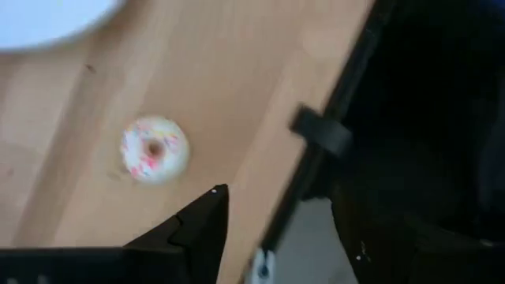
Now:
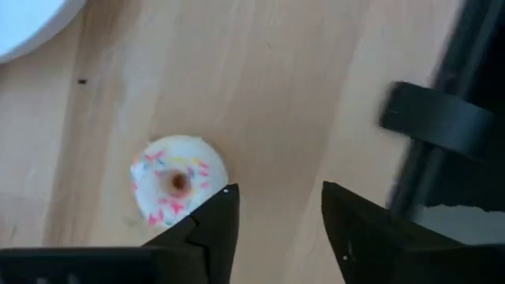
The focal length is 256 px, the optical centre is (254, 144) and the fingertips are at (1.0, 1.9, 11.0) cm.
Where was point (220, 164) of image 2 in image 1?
[185, 139]
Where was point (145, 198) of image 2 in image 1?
[131, 155]
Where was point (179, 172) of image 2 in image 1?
[158, 141]
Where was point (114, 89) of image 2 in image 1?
[116, 79]
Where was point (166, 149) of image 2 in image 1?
[150, 124]
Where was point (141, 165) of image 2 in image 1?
[133, 132]
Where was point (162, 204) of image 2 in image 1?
[142, 161]
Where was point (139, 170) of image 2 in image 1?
[130, 136]
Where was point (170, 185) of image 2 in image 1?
[149, 150]
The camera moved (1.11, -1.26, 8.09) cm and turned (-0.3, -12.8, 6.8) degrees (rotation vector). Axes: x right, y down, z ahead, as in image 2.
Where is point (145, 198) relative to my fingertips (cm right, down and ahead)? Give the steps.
Match in image 1: (131, 155)
Lens distortion: small
Without the rotation = (131, 155) rotated by (0.3, 12.8, -6.8) degrees = (197, 163)
Disparity in x = 197 - 145 = 52 px
Pixels from centre = 197 - 254 = -57 px
Depth = (focal length * move right - pixels from centre * move ahead) / disparity = (256 * 1.11 - (-57) * 8.09) / 52 = (284.16 - (-461.13)) / 52 = 745.29 / 52 = 14.3 cm
Right of the camera = (x - centre x) * depth / focal length = (145 - 254) * 14.3 / 256 = -6.1 cm
Down from the camera = (y - centre y) * depth / focal length = (198 - 144) * 14.3 / 256 = 3.0 cm
From the fingertips = (right, down, depth) - fingertips = (-6.1, 3.0, 14.3) - (1.0, 1.9, 11.0) = (-7.1, 1.1, 3.3) cm
Between the fingers? no
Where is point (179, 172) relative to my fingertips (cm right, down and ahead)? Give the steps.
Match in image 1: (158, 141)
Lens distortion: small
Without the rotation = (158, 141) rotated by (0.3, 12.8, -6.8) degrees = (219, 147)
Disparity in x = 219 - 179 = 40 px
Pixels from centre = 219 - 254 = -35 px
Depth = (focal length * move right - pixels from centre * move ahead) / disparity = (256 * 1.11 - (-35) * 8.09) / 40 = (284.16 - (-283.15)) / 40 = 567.31 / 40 = 14.2 cm
Right of the camera = (x - centre x) * depth / focal length = (179 - 254) * 14.2 / 256 = -4.2 cm
Down from the camera = (y - centre y) * depth / focal length = (172 - 144) * 14.2 / 256 = 1.6 cm
From the fingertips = (right, down, depth) - fingertips = (-4.2, 1.6, 14.2) - (1.0, 1.9, 11.0) = (-5.2, -0.3, 3.2) cm
Between the fingers? no
